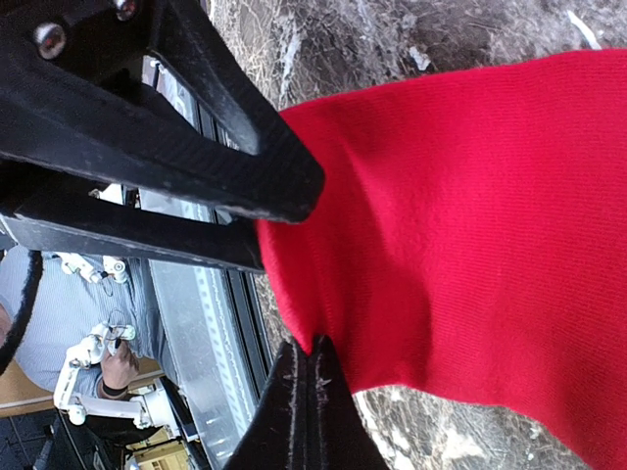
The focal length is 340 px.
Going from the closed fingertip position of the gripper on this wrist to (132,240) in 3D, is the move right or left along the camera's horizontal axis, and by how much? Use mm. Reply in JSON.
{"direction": "left", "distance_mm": 41}

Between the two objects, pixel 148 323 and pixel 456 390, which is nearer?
pixel 456 390

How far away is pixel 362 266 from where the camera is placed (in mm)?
87

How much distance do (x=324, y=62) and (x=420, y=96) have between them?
0.165ft

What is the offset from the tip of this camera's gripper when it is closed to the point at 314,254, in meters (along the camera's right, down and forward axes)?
(0.002, -0.025, 0.003)

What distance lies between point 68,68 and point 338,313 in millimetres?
89

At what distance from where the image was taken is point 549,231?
5.5 centimetres

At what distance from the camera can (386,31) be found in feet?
0.27

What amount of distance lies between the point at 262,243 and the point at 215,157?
2.6 centimetres

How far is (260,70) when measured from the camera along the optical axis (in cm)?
14.6

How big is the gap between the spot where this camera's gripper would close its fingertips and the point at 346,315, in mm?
15

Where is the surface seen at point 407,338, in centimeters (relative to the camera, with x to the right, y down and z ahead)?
(2.9, 2.8, 8.7)

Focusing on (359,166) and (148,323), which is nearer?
(359,166)

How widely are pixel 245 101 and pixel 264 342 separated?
15.6 cm

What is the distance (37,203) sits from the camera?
6.7cm

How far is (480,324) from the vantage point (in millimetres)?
71

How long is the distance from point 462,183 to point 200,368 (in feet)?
1.24

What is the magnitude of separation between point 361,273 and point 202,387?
0.39 metres

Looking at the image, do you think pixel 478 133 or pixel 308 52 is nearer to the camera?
pixel 478 133

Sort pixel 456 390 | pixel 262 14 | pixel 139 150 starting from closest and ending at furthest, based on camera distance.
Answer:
1. pixel 139 150
2. pixel 456 390
3. pixel 262 14

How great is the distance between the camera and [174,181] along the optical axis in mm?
56

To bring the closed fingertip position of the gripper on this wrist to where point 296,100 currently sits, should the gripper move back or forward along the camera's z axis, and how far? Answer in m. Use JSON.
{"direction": "forward", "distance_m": 0.046}

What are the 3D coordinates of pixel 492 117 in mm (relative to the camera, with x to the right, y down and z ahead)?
(40, -25, 61)

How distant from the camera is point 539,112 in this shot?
5.2 centimetres

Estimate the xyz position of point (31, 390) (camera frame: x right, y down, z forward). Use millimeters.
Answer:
(-1781, 1011, 1537)

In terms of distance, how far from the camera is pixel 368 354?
0.09m

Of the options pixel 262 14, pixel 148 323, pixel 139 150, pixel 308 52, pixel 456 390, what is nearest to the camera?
pixel 139 150
